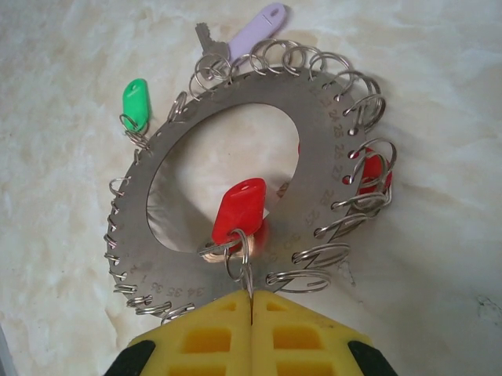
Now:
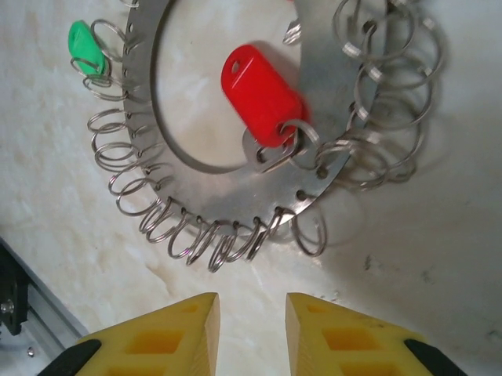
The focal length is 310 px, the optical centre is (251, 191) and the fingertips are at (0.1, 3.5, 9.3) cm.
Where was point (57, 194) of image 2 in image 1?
[48, 205]
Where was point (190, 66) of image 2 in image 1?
[220, 170]
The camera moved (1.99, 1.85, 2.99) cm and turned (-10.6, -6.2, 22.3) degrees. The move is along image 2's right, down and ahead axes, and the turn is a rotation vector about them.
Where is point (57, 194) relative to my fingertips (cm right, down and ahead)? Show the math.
Match in image 1: (48, 205)
Lens distortion: small
With the camera's turn undone = (48, 205) rotated by (10.6, 6.2, -22.3) degrees = (103, 214)
Shift in x = 103 - 57 = 46 px
Pixels from centre = 103 - 251 = -148 px
Depth = (focal length · move right - pixels from centre · move ahead) / shift = (310 · 1.99 - (-148) · 2.99) / 46 = (616.9 - (-442.52)) / 46 = 1059.42 / 46 = 23.0 cm
Right of the camera ≈ -14.6 cm
Down from the camera ≈ 0.3 cm
Offset = (right, down, depth) - fingertips = (-14.6, 0.3, 23.0) - (0.1, 3.5, 9.3) = (-14.7, -3.2, 13.7) cm
Would closing now pinch that exact spot? no
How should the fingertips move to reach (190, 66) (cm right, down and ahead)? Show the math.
Match in image 1: (220, 170)
Lens distortion: small
With the camera's turn undone = (220, 170) rotated by (10.6, 6.2, -22.3) degrees = (236, 120)
Shift in y = 120 - 66 = 54 px
Pixels from centre = 120 - 191 = -71 px
Depth = (focal length · move down - pixels from centre · move ahead) / shift = (310 · 1.85 - (-71) · 2.99) / 54 = (573.5 - (-212.29)) / 54 = 785.79 / 54 = 14.6 cm
Right of the camera = (x - centre x) · depth / focal length = (190 - 251) · 14.6 / 310 = -2.9 cm
Down from the camera = (y - centre y) · depth / focal length = (66 - 191) · 14.6 / 310 = -5.9 cm
Offset = (right, down, depth) - fingertips = (-2.9, -5.9, 14.6) - (0.1, 3.5, 9.3) = (-3.0, -9.4, 5.3) cm
Would closing now pinch that exact spot? no
